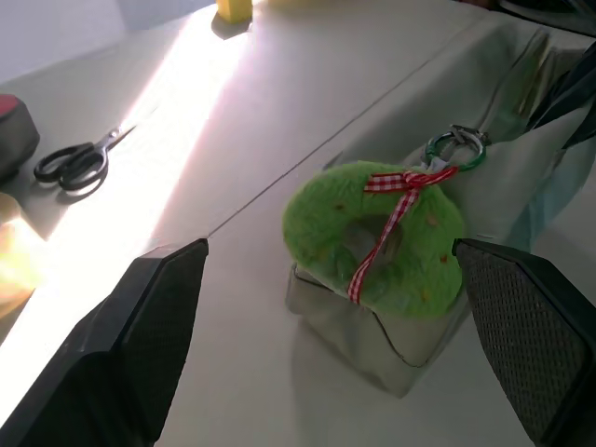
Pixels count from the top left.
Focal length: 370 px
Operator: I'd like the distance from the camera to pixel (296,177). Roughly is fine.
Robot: 0.37 m
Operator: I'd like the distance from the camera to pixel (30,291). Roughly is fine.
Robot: 0.28 m
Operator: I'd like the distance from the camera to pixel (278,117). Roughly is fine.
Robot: 0.44 m
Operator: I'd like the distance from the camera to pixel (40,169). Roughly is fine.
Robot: 0.36 m
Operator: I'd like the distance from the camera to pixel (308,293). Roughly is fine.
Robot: 0.23 m
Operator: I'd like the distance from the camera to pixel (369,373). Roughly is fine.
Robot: 0.23 m
